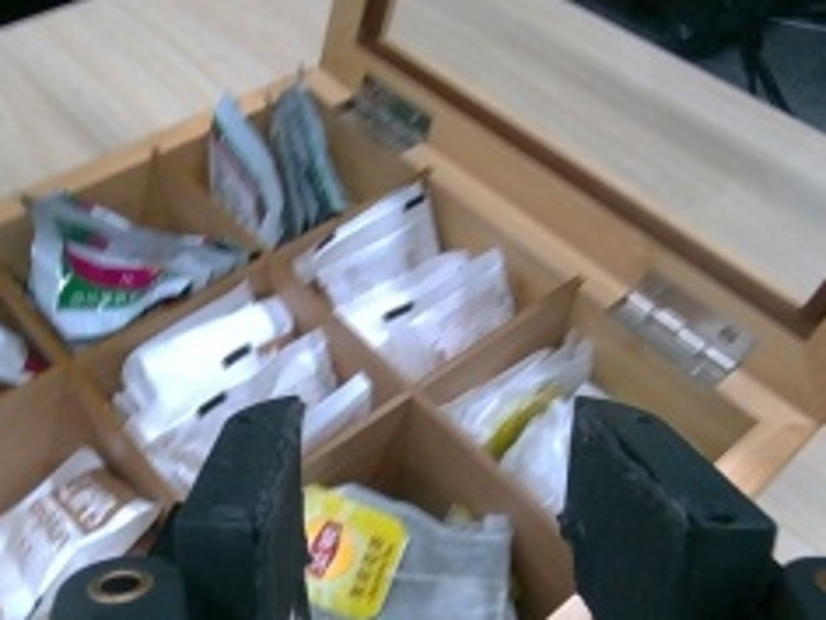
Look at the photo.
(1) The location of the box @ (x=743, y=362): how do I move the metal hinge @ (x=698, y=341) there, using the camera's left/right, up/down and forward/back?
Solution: Right by 11 millimetres, then down by 7 millimetres, then back by 6 millimetres
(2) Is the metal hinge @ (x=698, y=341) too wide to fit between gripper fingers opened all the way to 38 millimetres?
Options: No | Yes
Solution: No
